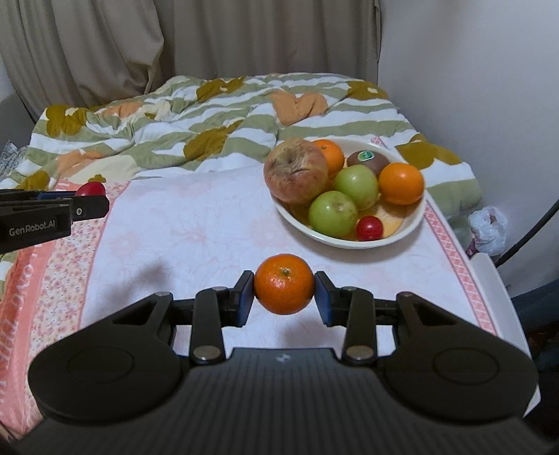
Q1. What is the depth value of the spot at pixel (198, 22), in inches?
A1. The depth is 39.1 inches.

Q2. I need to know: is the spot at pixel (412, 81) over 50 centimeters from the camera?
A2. yep

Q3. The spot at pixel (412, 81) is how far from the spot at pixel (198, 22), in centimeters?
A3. Somewhere around 106.0 centimeters.

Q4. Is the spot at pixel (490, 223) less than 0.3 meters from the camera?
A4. nope

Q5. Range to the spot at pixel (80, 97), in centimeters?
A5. Somewhere near 102.7 centimeters.

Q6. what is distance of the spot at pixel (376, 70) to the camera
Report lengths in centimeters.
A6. The depth is 119.4 centimeters.

